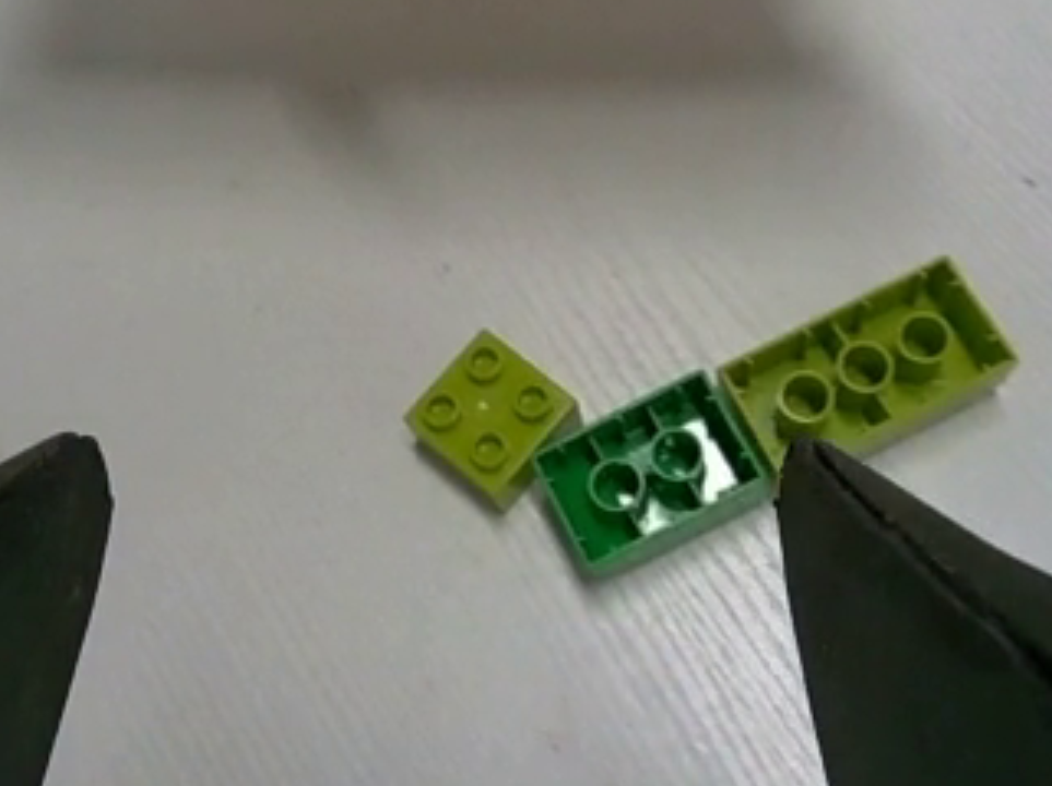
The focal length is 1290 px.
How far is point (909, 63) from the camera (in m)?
0.360
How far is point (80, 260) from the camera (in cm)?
37.4
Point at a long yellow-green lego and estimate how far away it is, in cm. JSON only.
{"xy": [873, 358], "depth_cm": 31.2}
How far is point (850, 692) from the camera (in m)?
0.124
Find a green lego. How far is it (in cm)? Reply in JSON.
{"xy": [660, 473], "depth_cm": 30.6}
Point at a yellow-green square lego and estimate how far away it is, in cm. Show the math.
Position in the image: (496, 417)
Opposite edges: (449, 470), (533, 365)
Size in pixels = √((533 - 449)² + (470 - 365)²) = 134 px
Physical size ≈ 3.3 cm
Depth = focal length · physical size / size in pixels = 1290 · 3.3 / 134 = 31.8 cm
